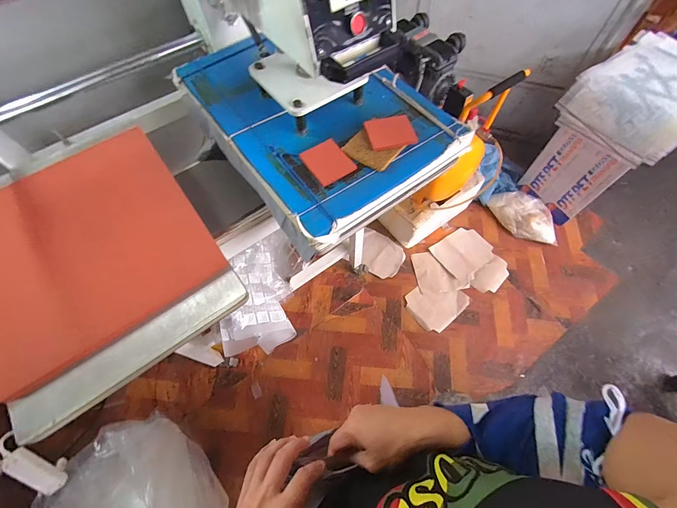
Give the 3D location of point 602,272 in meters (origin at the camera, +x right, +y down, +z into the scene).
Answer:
(1.326, 0.091, 1.570)

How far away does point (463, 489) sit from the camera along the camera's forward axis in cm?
24.3

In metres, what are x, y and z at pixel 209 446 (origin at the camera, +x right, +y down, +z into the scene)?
(-0.513, 0.765, 1.240)

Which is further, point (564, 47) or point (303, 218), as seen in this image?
point (564, 47)

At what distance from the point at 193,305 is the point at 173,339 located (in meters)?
0.064

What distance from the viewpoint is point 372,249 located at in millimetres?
1600

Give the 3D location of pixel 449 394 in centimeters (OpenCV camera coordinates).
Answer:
(46.1, 58.6, 129.8)

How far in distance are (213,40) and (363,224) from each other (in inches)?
25.22

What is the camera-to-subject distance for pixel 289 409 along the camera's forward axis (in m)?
1.287

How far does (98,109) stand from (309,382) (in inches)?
47.41

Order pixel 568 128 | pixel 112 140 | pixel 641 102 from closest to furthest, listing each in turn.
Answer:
pixel 112 140 → pixel 641 102 → pixel 568 128

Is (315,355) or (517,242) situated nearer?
(315,355)

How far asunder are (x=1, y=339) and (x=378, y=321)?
1.195 m

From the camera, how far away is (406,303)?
146.6 centimetres

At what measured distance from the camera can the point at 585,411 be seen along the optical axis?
1.041 feet

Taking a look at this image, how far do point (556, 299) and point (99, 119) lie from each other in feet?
6.448

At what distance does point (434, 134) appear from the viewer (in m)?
0.652

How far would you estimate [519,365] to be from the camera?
134.7cm

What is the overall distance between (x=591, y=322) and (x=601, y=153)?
75.3cm

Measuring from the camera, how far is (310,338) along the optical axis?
1402 mm

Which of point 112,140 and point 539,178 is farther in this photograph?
point 539,178

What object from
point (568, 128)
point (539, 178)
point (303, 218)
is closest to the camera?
point (303, 218)

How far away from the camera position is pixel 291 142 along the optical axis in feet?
2.123
